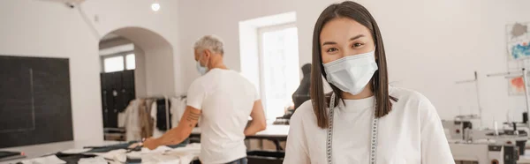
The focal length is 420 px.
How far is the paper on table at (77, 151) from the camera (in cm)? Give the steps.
Opposite edges: (59, 152), (89, 150)
Real size ≈ 22.2 cm
Size in the image = sqrt((89 - 59)^2 + (152 - 150)^2) = 30 px
Distance from the camera = focal length * real size / size in the image = 420 * 22.2 / 30 = 310.8 cm
